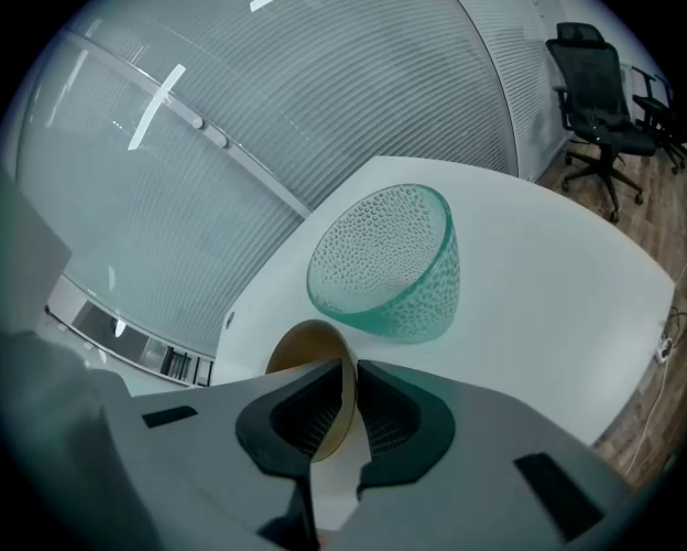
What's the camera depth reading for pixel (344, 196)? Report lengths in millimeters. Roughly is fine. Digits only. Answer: 383
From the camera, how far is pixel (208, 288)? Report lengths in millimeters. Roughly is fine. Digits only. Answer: 606
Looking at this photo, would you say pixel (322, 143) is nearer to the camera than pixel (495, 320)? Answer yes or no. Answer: no
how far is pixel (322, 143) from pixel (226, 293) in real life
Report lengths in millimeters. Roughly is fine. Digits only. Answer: 700
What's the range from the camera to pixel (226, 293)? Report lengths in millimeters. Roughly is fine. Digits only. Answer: 651
